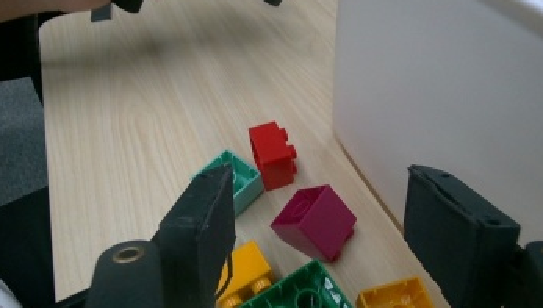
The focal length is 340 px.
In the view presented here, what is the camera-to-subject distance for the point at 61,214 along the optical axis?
227 mm

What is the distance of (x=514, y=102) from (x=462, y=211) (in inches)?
1.74

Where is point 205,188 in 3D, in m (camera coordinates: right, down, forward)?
(-0.016, 0.009, 0.086)

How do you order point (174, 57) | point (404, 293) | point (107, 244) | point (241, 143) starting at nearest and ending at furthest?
point (404, 293), point (107, 244), point (241, 143), point (174, 57)

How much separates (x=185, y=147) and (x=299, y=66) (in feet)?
0.423

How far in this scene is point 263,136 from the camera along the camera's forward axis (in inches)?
8.56

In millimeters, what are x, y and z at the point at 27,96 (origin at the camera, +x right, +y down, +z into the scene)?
(-893, -211, 1299)

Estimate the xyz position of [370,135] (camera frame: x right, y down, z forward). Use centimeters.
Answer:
(5.5, -1.0, 18.8)

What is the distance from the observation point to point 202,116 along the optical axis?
0.910 ft

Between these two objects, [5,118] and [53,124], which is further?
[5,118]

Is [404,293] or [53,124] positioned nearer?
[404,293]

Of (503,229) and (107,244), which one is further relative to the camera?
(107,244)

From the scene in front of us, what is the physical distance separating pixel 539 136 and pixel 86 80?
1.104ft

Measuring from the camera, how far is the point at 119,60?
13.16 inches

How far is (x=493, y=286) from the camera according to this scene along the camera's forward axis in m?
0.066

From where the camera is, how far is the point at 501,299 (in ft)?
0.217

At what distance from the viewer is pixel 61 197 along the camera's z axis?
9.30 inches

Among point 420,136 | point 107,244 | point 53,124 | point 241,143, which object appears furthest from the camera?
point 53,124

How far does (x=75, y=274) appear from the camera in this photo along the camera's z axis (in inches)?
7.88

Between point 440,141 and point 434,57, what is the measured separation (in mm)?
33

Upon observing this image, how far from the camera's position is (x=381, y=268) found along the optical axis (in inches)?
7.41
